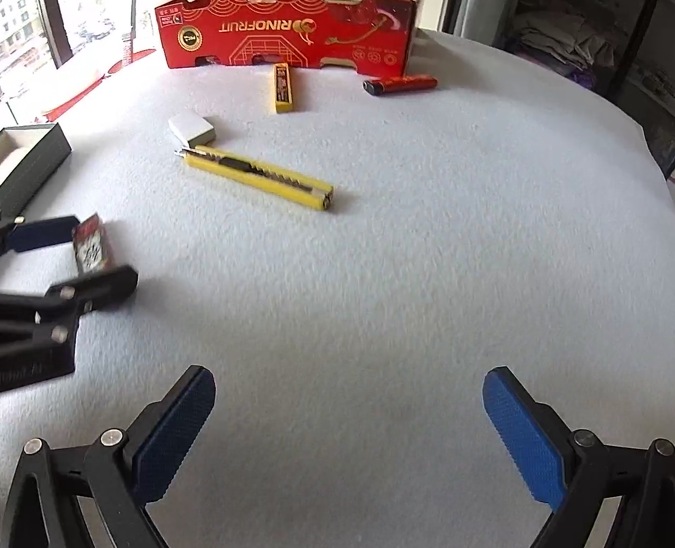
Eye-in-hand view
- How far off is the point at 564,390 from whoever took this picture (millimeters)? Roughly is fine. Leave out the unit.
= 128
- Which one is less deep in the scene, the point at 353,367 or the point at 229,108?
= point at 353,367
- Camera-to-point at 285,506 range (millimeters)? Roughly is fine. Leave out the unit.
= 104
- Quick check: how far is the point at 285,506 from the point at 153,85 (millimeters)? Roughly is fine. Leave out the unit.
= 405
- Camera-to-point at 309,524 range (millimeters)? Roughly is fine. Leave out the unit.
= 101
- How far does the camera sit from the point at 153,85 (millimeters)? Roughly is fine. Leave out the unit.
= 284
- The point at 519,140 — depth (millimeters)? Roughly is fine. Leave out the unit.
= 236
